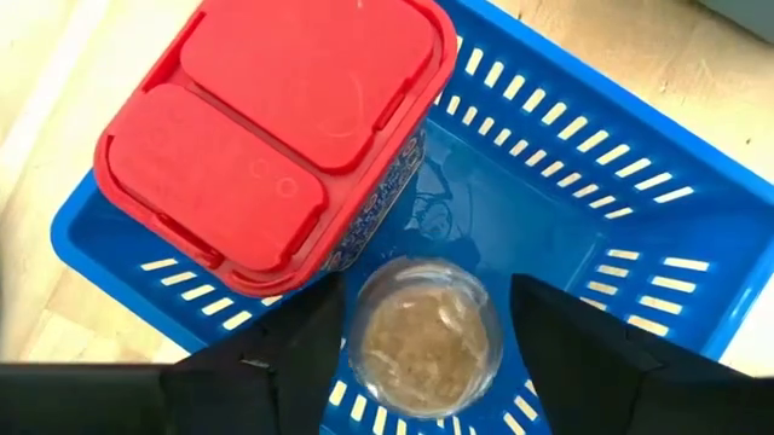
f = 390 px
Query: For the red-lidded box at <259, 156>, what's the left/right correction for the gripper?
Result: left by 3.3 cm
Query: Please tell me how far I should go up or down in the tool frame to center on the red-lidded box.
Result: up by 4.3 cm
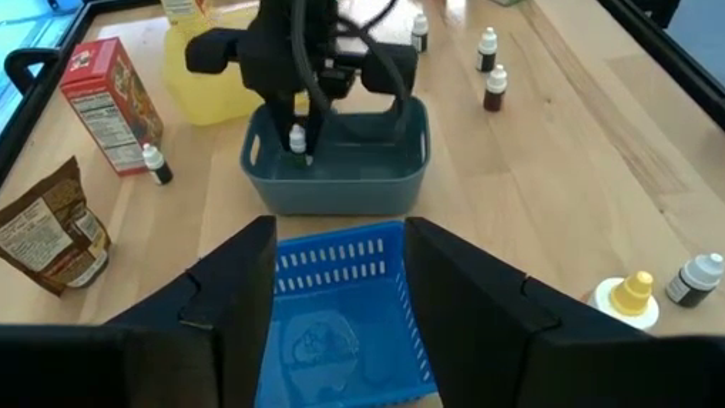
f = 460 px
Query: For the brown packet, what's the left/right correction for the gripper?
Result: left by 20.5 cm
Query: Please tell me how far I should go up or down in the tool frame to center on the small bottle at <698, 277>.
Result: down by 11.5 cm
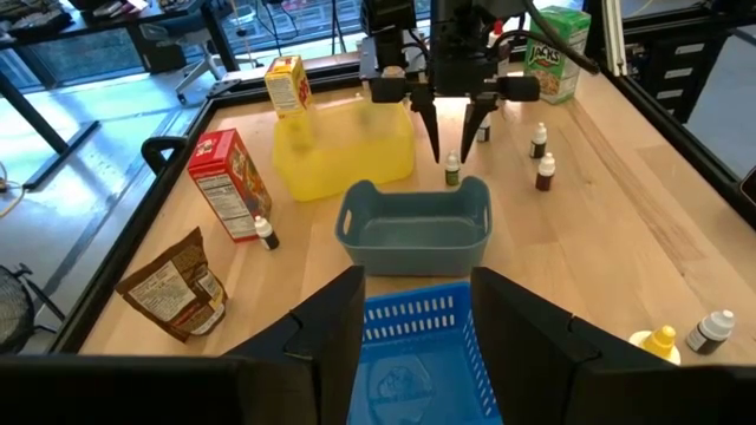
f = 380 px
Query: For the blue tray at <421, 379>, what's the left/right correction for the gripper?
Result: right by 2.3 cm
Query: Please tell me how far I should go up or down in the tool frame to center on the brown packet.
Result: down by 12.9 cm
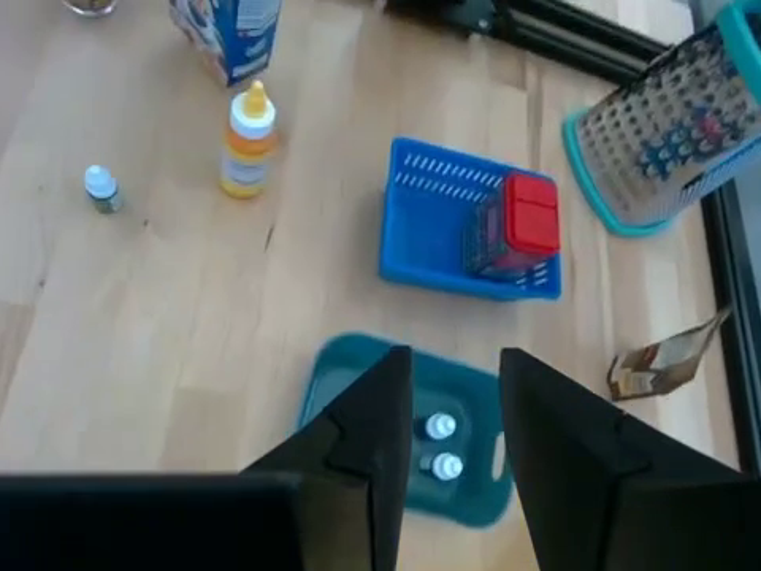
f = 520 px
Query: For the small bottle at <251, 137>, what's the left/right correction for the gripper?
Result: left by 11.6 cm
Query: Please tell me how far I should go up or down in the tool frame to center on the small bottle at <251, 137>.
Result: up by 2.7 cm
